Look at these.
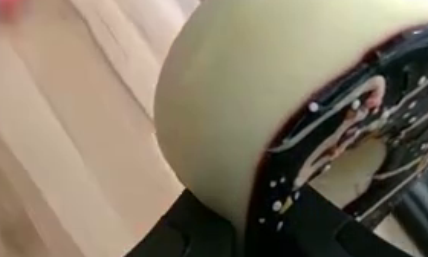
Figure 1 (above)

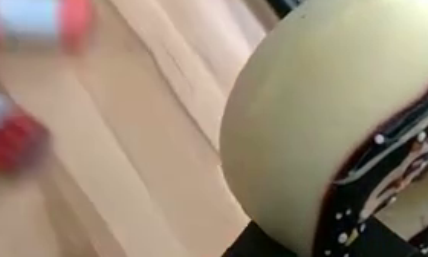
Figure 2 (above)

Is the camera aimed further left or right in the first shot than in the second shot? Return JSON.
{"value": "right"}
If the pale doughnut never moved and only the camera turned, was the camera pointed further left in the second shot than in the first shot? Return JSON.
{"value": "yes"}
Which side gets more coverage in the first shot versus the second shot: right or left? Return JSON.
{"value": "right"}
